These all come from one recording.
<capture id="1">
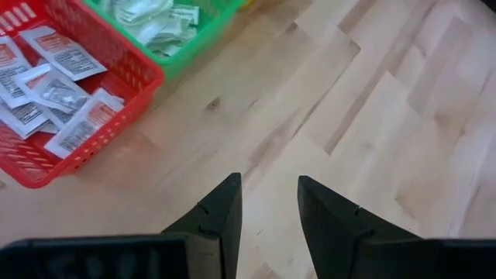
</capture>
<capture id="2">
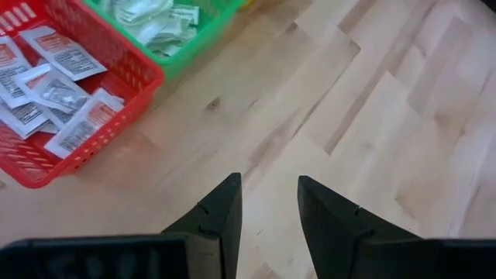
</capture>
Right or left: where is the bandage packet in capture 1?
left

